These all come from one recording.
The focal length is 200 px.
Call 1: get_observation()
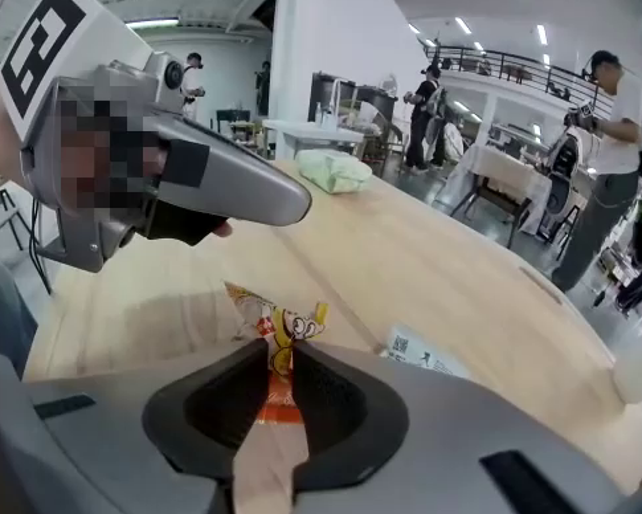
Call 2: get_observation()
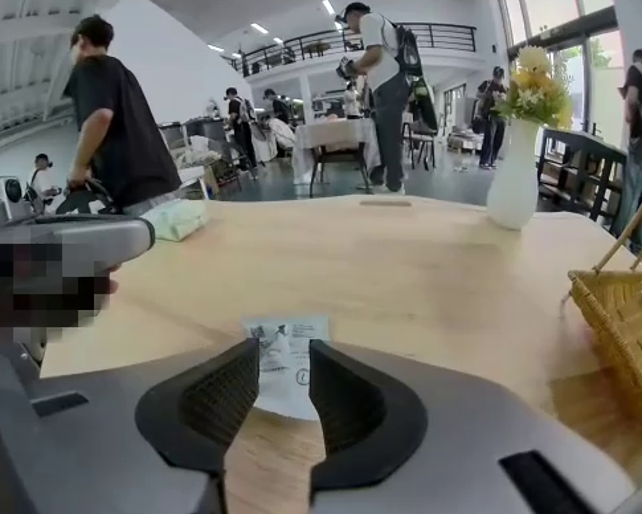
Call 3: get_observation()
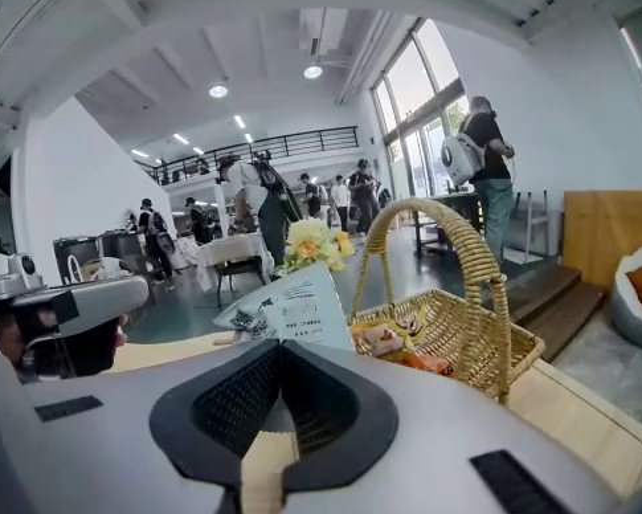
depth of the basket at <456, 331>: 0.206m
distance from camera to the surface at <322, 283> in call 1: 0.212m
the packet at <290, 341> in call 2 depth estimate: 0.174m
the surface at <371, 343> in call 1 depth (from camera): 0.167m
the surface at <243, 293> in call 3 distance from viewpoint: 2.141m
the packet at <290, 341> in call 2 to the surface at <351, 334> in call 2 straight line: 0.058m
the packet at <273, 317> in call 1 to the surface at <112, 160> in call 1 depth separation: 0.067m
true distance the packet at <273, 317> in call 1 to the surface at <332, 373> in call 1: 0.056m
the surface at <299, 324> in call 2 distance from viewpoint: 0.190m
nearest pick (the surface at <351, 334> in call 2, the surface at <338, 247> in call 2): the surface at <351, 334> in call 2
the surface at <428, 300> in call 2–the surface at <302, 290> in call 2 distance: 0.145m
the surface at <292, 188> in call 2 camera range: 2.115m
